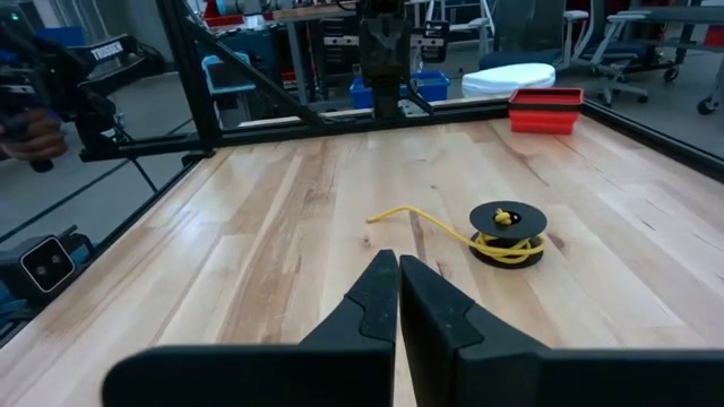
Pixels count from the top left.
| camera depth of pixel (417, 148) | 0.6 meters. |
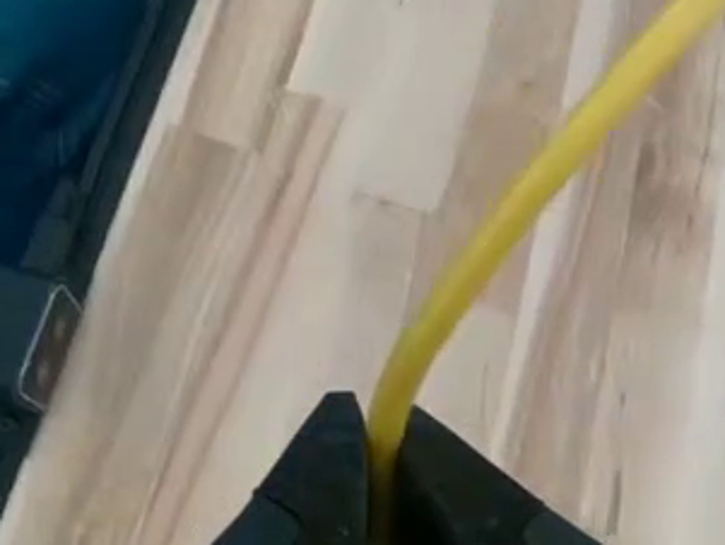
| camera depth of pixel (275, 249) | 0.3 meters. |
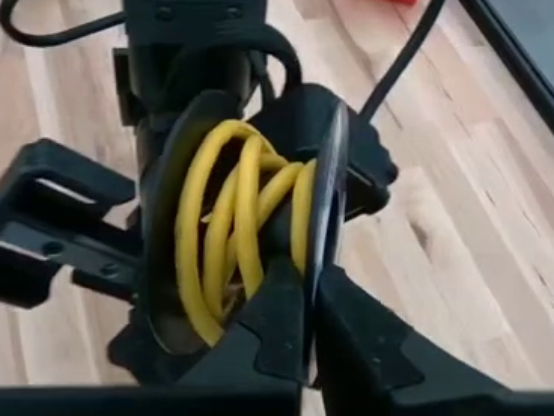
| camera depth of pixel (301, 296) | 0.1 meters. |
